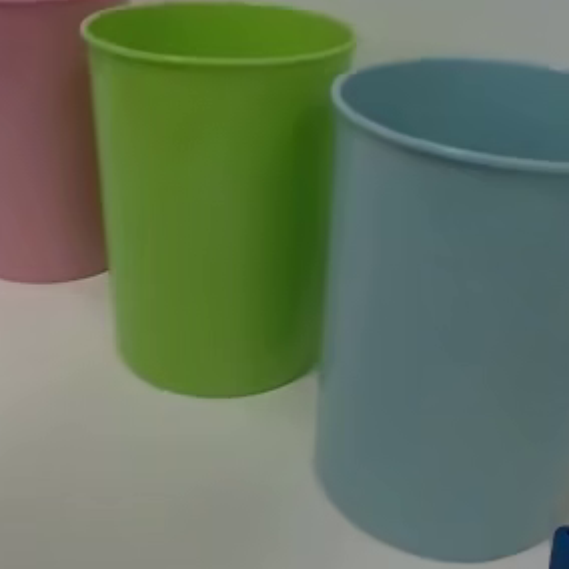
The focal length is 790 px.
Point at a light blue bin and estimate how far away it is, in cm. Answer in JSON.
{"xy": [481, 275], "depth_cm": 32.0}
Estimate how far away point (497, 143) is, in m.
0.440
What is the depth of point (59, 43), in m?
0.545
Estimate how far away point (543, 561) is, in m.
0.416
